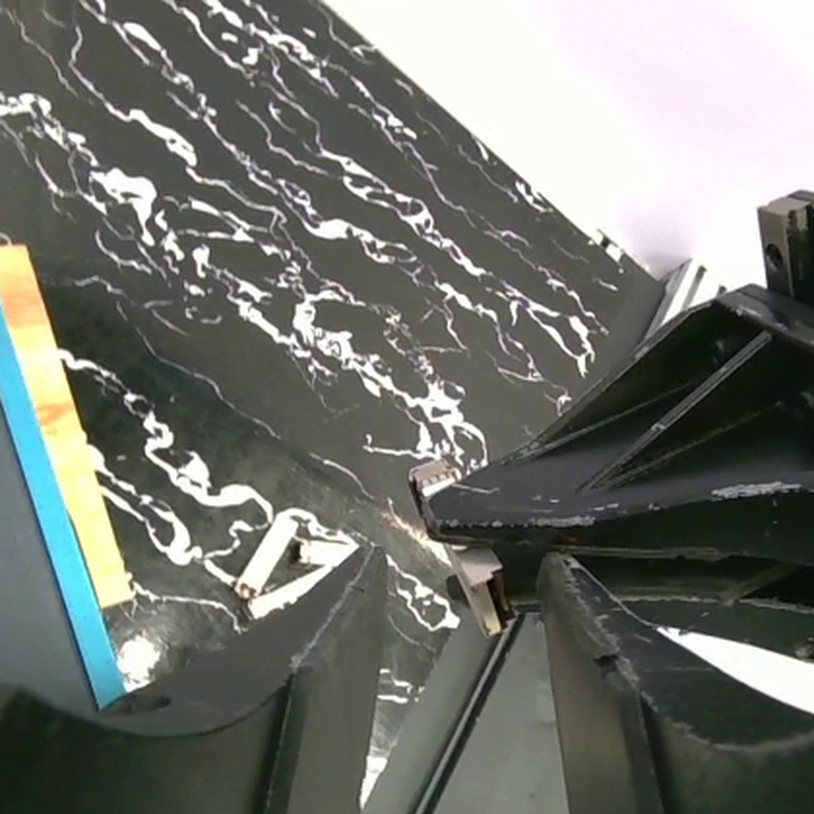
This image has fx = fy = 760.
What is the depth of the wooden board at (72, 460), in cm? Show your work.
Real span ≈ 22.2 cm
Edges: (4, 247), (118, 601)
Span in pixels = √((118 − 4)² + (601 − 247)²) = 372 px
Distance from the camera = focal length × real span ÷ span in pixels = 760 × 22.2 ÷ 372 = 45.4 cm
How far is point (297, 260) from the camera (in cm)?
54.7
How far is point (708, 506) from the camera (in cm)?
12.7
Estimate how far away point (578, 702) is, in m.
0.108
